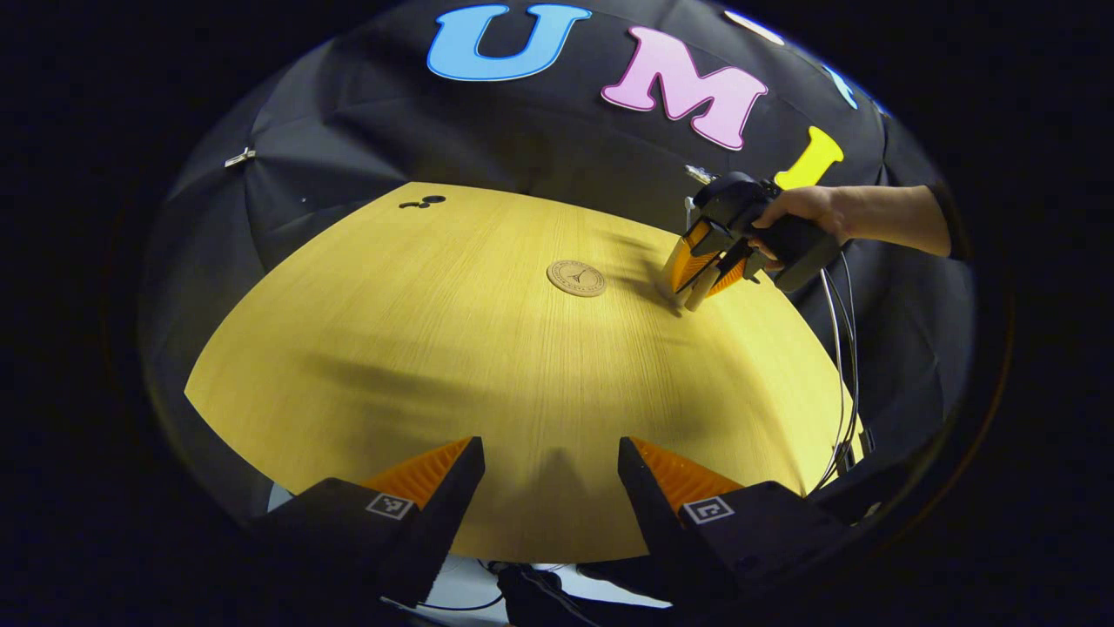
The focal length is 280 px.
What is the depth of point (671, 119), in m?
0.41
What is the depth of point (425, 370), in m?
0.23
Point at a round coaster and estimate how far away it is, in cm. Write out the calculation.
Pixel: (578, 279)
Opposite edges: (548, 268), (605, 287)
Size in the image = √((605 − 548)² + (287 − 268)²) = 60 px
Actual size ≈ 8.9 cm
Depth = focal length × actual size / size in the image = 280 × 8.9 / 60 = 41.5 cm
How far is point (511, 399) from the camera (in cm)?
22.8
